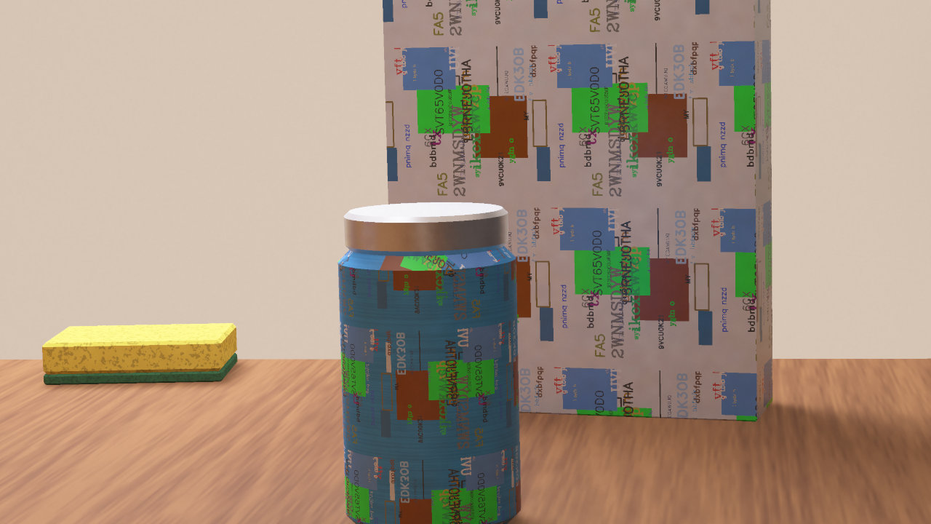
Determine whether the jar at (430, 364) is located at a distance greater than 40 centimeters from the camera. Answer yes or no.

Yes

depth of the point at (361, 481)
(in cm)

77.3 centimeters

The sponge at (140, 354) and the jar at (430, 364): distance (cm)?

41.3 centimeters

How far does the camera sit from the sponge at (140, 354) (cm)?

113.0 centimeters

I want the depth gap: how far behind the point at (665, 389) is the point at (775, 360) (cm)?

16.3 centimeters

